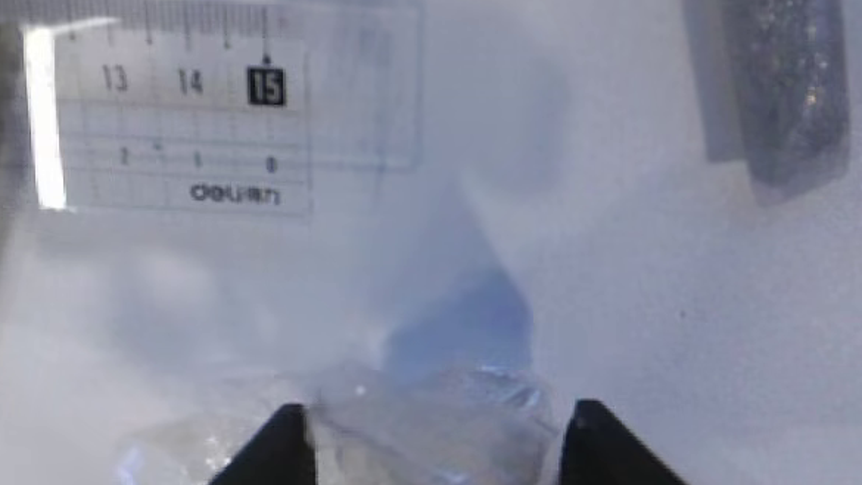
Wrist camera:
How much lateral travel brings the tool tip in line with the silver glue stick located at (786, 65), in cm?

Right 4.7 centimeters.

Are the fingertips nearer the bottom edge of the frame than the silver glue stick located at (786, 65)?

Yes.

